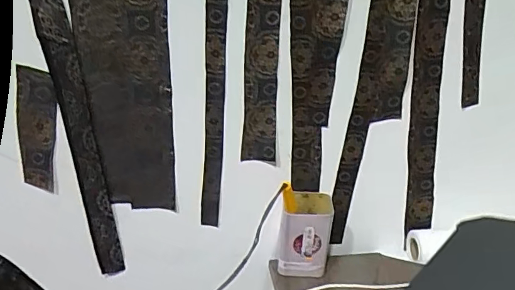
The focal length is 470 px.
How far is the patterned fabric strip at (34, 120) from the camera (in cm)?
62.3
